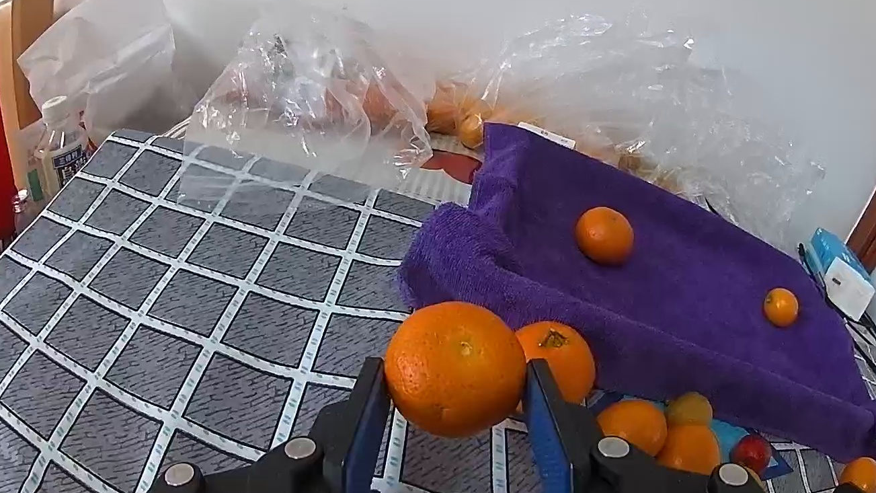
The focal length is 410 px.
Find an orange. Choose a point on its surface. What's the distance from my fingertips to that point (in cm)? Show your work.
Where the fingertips would meet: pixel (454, 371), depth ≈ 13.1 cm
Orange: pixel (452, 362), depth ≈ 10.2 cm
Forward = object depth − fingertip depth = 10.2 − 13.1 = -2.9 cm
Right of the fingertips ≈ -0.1 cm
Down from the fingertips ≈ -1.0 cm
Straight-line distance = √(forward² + right² + down²) = √((-2.9)² + (-0.1)² + (-1.0)²) = 3.1 cm
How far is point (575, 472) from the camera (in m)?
0.070
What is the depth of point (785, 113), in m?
0.398
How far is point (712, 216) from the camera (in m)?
0.330
